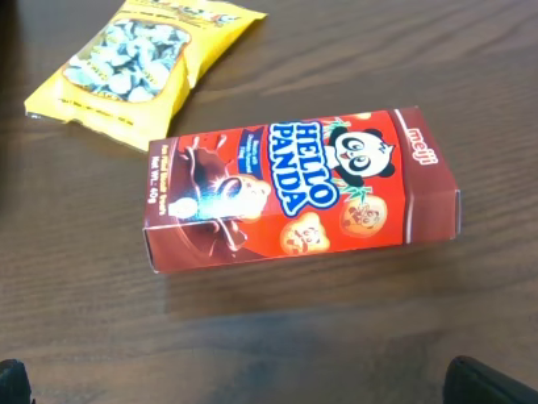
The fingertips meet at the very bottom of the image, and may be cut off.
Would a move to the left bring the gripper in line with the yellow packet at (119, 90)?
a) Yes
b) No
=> a
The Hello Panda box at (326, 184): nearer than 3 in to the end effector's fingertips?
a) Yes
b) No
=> b
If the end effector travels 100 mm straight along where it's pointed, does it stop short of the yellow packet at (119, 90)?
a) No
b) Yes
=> b
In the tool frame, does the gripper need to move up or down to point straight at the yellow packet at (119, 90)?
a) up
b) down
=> a
